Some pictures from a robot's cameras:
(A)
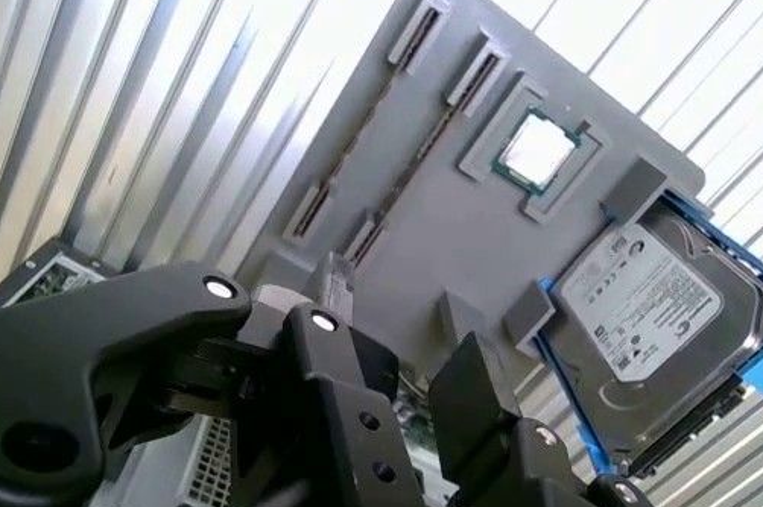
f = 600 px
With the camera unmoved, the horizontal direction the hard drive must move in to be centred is left.
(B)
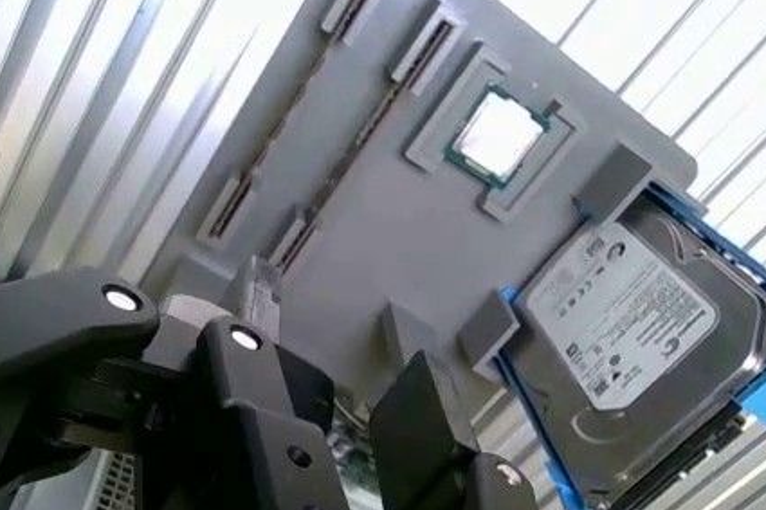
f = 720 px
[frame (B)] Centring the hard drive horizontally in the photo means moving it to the left.
